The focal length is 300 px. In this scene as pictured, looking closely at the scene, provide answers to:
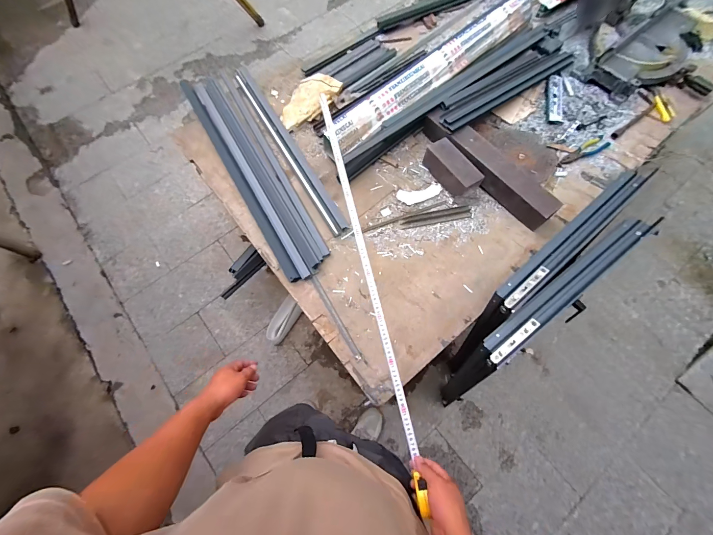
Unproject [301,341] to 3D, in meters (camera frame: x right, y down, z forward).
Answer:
(-0.270, 0.364, 1.491)

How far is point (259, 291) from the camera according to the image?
5.184 ft

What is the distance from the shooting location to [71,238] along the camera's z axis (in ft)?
5.393

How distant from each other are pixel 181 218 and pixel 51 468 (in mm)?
1297

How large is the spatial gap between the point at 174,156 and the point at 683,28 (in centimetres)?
252.0

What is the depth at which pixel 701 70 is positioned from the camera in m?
1.215

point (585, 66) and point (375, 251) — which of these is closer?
point (375, 251)

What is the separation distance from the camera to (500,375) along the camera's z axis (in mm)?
1427

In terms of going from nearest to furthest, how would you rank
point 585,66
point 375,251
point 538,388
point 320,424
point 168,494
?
point 168,494
point 320,424
point 375,251
point 585,66
point 538,388

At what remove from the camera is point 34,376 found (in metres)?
1.368

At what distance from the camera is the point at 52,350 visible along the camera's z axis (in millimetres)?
1417

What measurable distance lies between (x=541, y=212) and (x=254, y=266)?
3.726ft

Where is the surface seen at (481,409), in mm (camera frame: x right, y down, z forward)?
(571, 651, 1381)

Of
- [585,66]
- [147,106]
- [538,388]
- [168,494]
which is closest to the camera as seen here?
[168,494]

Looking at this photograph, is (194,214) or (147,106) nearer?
(194,214)

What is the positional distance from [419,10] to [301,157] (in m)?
0.877

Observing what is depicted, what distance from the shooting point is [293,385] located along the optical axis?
1.442 metres

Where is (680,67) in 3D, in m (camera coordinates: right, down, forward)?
(1.262, -0.780, 1.173)

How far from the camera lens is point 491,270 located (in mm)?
895

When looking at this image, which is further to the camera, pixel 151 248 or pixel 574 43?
pixel 151 248

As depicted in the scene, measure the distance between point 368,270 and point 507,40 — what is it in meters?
1.177

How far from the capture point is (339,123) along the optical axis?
95.8 cm

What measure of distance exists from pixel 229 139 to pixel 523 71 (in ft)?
3.653
